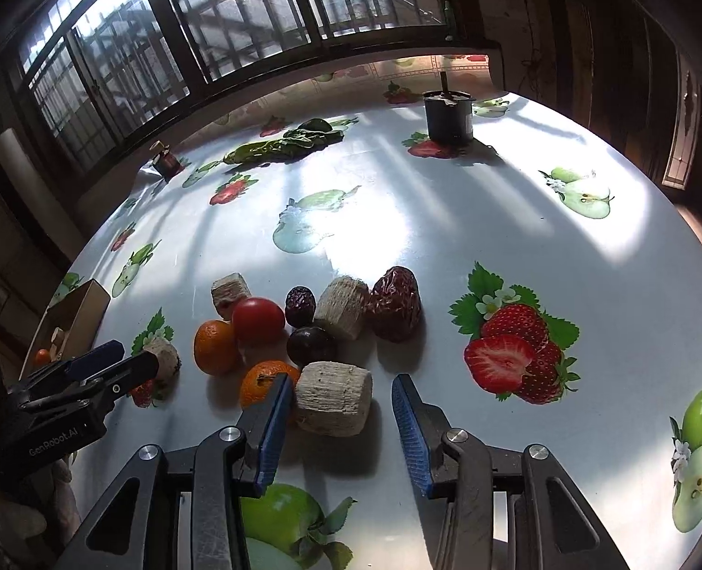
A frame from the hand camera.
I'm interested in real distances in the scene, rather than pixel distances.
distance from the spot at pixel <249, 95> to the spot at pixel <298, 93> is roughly 72 cm
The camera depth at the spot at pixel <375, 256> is 20 cm.
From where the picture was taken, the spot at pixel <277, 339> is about 17 cm away.
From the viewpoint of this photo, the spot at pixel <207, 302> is 21 cm away.
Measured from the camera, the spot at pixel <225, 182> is 37 cm away.
